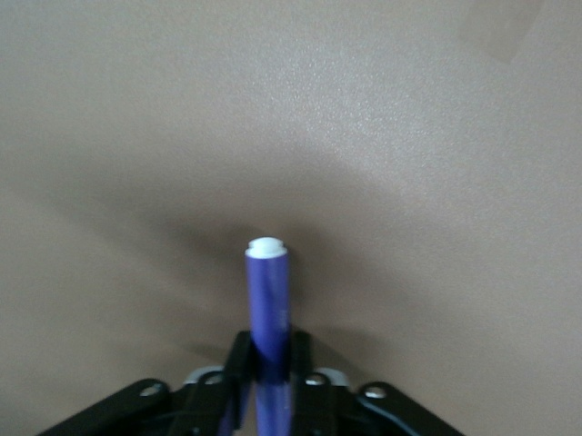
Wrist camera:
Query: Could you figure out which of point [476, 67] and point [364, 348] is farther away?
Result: point [364, 348]
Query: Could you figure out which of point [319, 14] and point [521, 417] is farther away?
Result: point [521, 417]
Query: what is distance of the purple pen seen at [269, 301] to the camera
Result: roughly 13.8 cm
